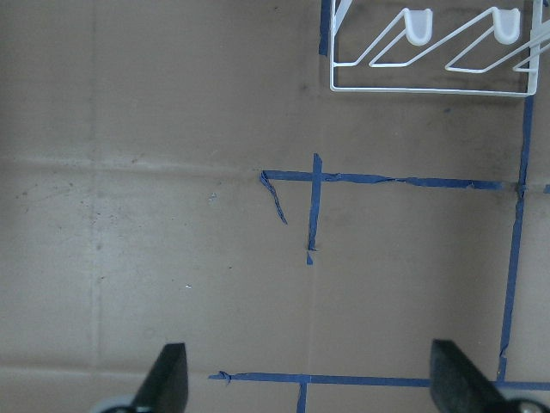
distance camera to point x=387, y=193 (m):
0.462
estimated depth of point x=22, y=207 (m):
0.454
distance from point x=387, y=193 to point x=305, y=301 (m):
0.158
point x=305, y=301 distance to camera (m):
0.471
line length point x=351, y=208 to point x=22, y=207 (m):
0.376
point x=287, y=101 depth estimate (m):
0.450
